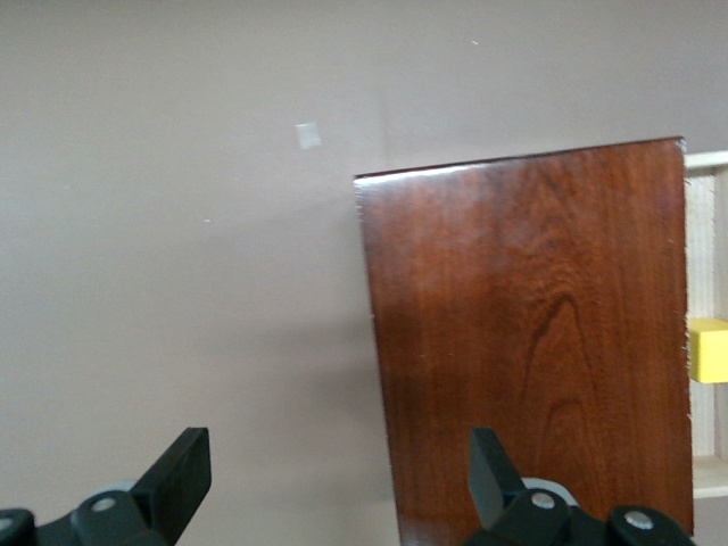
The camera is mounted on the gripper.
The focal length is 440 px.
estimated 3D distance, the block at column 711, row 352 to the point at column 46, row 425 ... 79.1 cm.
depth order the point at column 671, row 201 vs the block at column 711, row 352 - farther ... The block at column 711, row 352.
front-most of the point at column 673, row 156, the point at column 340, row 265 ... The point at column 673, row 156.
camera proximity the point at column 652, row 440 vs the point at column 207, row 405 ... The point at column 652, row 440.
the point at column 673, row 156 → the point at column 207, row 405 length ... 57.9 cm.
